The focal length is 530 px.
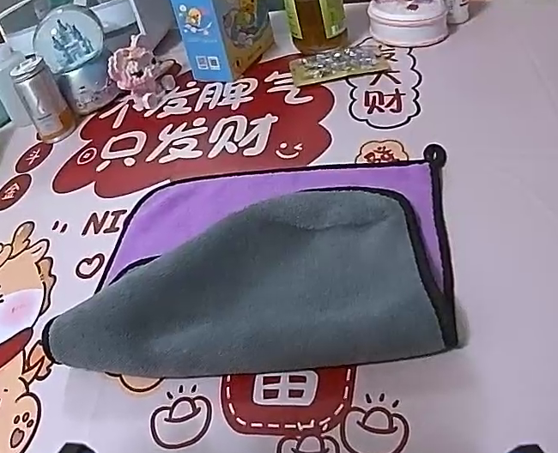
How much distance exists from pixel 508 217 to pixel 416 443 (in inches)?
8.28

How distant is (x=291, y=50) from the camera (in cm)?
69.0

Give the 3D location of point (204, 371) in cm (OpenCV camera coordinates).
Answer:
(-5.2, 9.9, 35.2)

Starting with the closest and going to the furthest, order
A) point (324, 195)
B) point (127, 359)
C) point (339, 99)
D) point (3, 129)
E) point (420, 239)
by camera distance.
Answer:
point (127, 359), point (420, 239), point (324, 195), point (339, 99), point (3, 129)

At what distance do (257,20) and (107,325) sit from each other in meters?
0.472

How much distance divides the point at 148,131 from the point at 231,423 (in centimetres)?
39.4

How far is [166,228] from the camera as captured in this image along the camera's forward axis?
1.552ft

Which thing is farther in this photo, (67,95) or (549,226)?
(67,95)

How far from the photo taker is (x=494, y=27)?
654mm

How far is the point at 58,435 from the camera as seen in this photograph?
13.63 inches

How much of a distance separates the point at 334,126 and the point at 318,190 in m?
0.124

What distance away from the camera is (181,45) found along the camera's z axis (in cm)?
78.4

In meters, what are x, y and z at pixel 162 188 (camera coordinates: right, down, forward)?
(-0.116, -0.040, 0.517)

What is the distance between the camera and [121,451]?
1.076 feet

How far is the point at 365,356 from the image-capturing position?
334mm

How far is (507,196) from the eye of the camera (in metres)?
0.424

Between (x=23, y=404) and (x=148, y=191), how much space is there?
246 millimetres

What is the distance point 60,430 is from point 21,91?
1.455ft

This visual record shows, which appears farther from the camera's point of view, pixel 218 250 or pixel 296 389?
pixel 218 250

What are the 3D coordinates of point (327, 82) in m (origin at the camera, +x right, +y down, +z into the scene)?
(0.056, -0.172, 0.608)

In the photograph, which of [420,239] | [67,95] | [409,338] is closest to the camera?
[409,338]

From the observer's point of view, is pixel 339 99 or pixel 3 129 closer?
pixel 339 99

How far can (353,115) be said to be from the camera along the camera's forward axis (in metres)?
0.548
